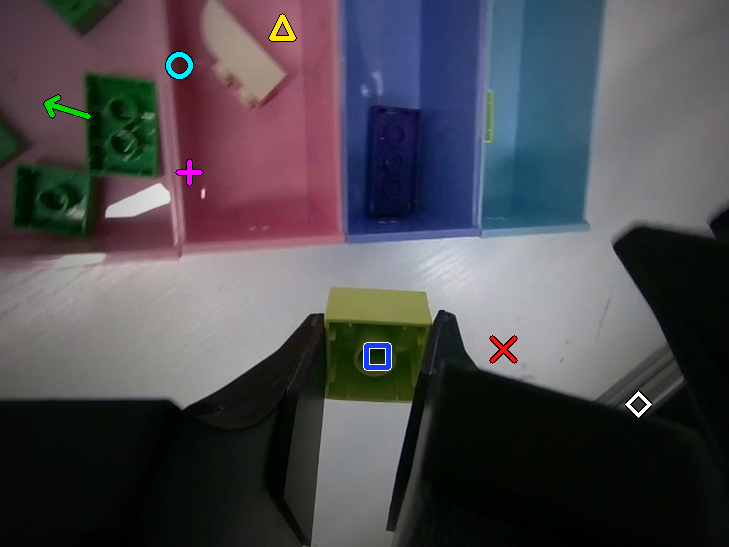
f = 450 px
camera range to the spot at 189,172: 22.2 cm
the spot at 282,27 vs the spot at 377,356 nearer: The spot at 377,356
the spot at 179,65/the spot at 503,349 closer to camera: The spot at 179,65
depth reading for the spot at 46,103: 22.3 cm
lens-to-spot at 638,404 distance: 40.3 cm
